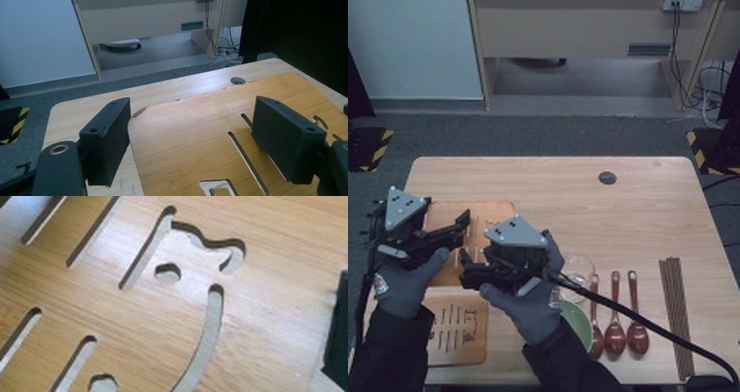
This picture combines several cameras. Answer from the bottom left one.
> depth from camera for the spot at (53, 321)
approx. 8.8 centimetres
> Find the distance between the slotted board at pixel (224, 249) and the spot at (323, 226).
approx. 2.1 centimetres
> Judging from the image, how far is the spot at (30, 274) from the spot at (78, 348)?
approx. 2.1 centimetres
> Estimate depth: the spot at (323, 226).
approx. 9.7 centimetres
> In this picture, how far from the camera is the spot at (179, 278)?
approx. 9.4 centimetres
